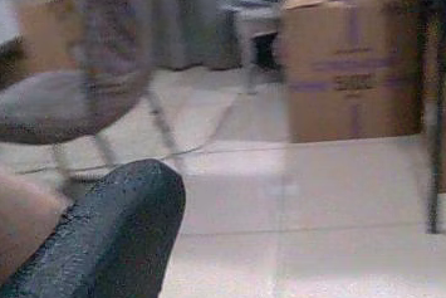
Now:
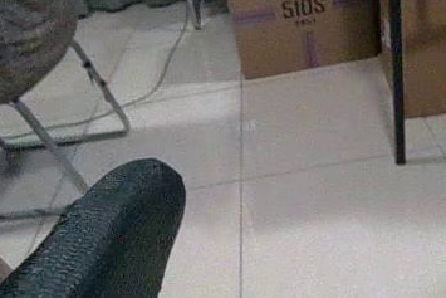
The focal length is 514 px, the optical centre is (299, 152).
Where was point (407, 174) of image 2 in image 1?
[438, 243]
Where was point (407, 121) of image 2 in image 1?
[441, 195]
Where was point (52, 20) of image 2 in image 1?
[137, 70]
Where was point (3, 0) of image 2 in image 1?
[103, 49]
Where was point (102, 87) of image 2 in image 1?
[163, 134]
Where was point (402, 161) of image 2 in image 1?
[434, 231]
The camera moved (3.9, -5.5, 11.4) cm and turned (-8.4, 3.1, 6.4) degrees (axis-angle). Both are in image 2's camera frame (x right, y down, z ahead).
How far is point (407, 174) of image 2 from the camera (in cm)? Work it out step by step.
Match in image 1: (438, 243)
Lens distortion: small
Without the rotation = (438, 243) rotated by (8.4, -3.1, -6.4) degrees = (412, 152)
Parallax in y = 152 - 174 = -22 px
Pixels from centre = 152 - 152 = 0 px
Depth = (focal length * move down - pixels from centre * move ahead) / parallax = (514 * (-5.5) - 0 * 11.4) / (-22) = (-2827 - 0) / (-22) = -2827 / (-22) = 128.5 cm
